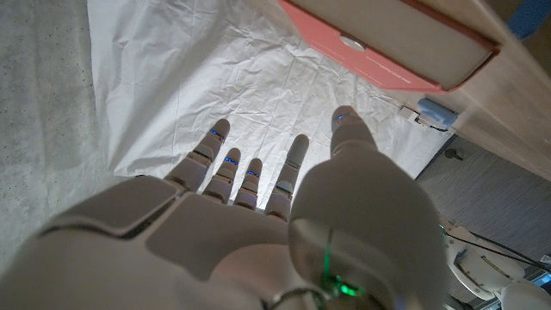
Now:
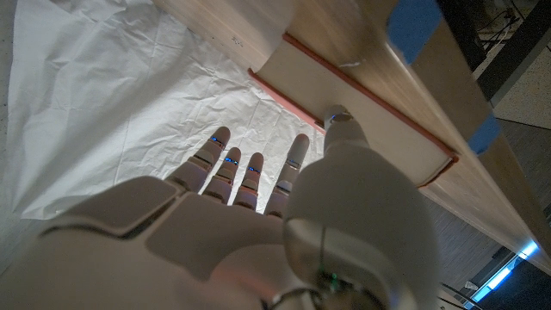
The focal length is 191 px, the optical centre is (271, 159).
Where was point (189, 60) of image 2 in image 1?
[225, 24]
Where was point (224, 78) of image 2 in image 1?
[258, 38]
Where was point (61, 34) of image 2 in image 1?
[120, 14]
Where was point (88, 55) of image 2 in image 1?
[142, 32]
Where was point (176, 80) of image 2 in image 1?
[215, 46]
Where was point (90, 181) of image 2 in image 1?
[155, 145]
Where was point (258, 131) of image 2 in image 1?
[294, 91]
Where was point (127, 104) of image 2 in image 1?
[176, 75]
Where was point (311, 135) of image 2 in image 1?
[350, 92]
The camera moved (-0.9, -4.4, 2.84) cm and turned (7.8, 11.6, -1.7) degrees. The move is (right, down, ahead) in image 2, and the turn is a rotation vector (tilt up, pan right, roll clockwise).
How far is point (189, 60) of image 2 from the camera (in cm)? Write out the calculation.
Same point in image 1: (225, 24)
Lens distortion: small, but non-square pixels can throw off triangulation
Depth by eye ≈ 68.1 cm
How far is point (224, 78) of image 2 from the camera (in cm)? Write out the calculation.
Same point in image 1: (258, 38)
Lens distortion: small, but non-square pixels can throw off triangulation
Depth by eye ≈ 72.8 cm
